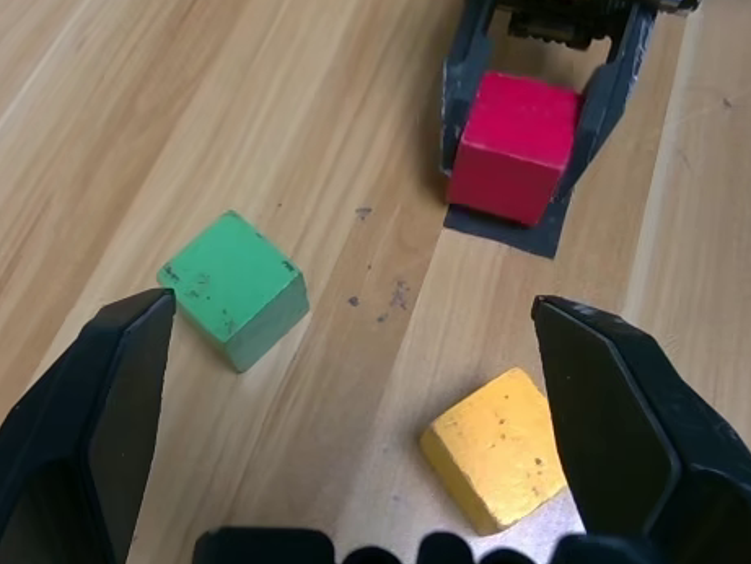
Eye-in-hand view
Q1. Taking the yellow block at column 487, row 445 as the fixed target, in which direction, right or left, must the small matte muted green cube at column 235, row 282 travel within the frame?
A1. right

Q2. On screen, must the red block at column 517, row 142 move down or up to reach the small matte muted green cube at column 235, row 282?
A2. down

Q3. The spot occupied by the yellow block at column 487, row 445 is where the red block at column 517, row 142 needs to end up; what move in the camera's left/right, up/down and forward/back directions gets it there? I need it in m.
A3. left 0.021 m; down 0.106 m; back 0.036 m

Q4. Quick check: is the small matte muted green cube at column 235, row 282 too wide for fingers that open to 0.077 m? True or false?
A4. false

Q5. Given a maximum jaw aperture of 0.092 m, is the red block at column 517, row 142 narrow enough to be grasped between the jaws? True or false?
A5. true

